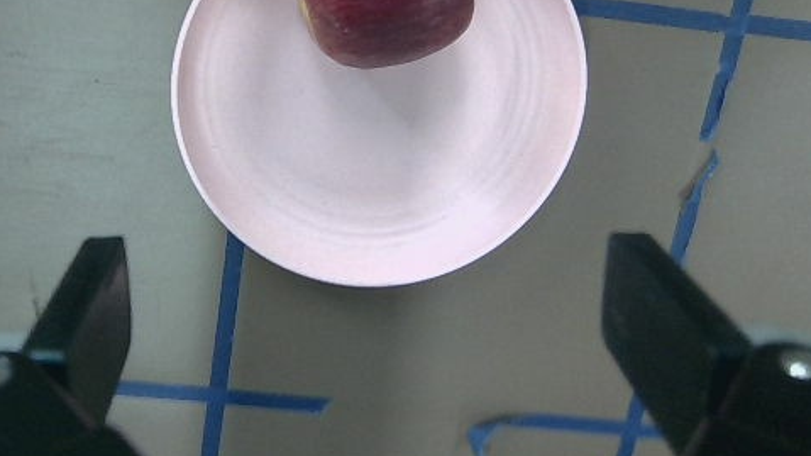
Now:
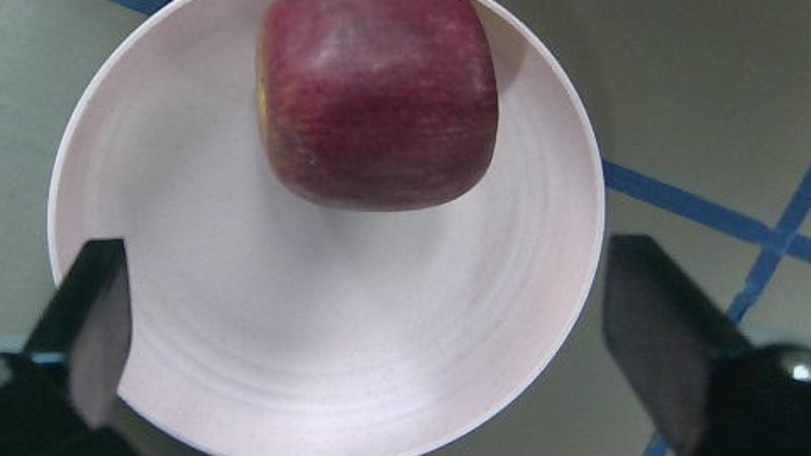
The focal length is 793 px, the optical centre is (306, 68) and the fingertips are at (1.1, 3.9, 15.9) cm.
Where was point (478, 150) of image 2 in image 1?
out of view
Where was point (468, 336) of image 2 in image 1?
[508, 156]
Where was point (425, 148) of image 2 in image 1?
[420, 0]
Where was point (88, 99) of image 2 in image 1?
[183, 39]
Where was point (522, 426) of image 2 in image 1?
[562, 212]
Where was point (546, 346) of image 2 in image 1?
[565, 147]
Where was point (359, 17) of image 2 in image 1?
out of view
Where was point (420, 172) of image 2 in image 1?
[422, 18]
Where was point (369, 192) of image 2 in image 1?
[392, 43]
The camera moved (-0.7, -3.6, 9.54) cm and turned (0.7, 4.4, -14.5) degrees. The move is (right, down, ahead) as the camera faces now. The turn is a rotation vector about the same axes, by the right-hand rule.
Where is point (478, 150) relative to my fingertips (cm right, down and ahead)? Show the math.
In image 1: out of view, so can't triangulate
Depth by eye ≈ 22.3 cm
Right of the camera = (x - centre x) · depth / focal length = (478 - 306) · 22.3 / 793 = 4.8 cm
Down from the camera = (y - centre y) · depth / focal length = (150 - 68) · 22.3 / 793 = 2.3 cm
Offset = (right, down, depth) - fingertips = (4.8, 2.3, 22.3) - (1.1, 3.9, 15.9) = (3.7, -1.6, 6.4) cm
Between the fingers? no
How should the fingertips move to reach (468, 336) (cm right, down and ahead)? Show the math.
In image 1: (508, 156)
Lens distortion: small
Without the rotation = (508, 156) rotated by (-0.7, -4.4, 14.5) degrees = (416, 204)
Disparity in y = 204 - 336 = -132 px
Pixels from centre = 204 - 68 = 136 px
Depth = (focal length · move down - pixels from centre · move ahead) / disparity = (793 · (-3.6) - 136 · 9.54) / (-132) = (-2854.8 - 1297.44) / (-132) = -4152.24 / (-132) = 31.5 cm
Right of the camera = (x - centre x) · depth / focal length = (468 - 306) · 31.5 / 793 = 6.4 cm
Down from the camera = (y - centre y) · depth / focal length = (336 - 68) · 31.5 / 793 = 10.6 cm
Offset = (right, down, depth) - fingertips = (6.4, 10.6, 31.5) - (1.1, 3.9, 15.9) = (5.3, 6.7, 15.6) cm
Between the fingers? no
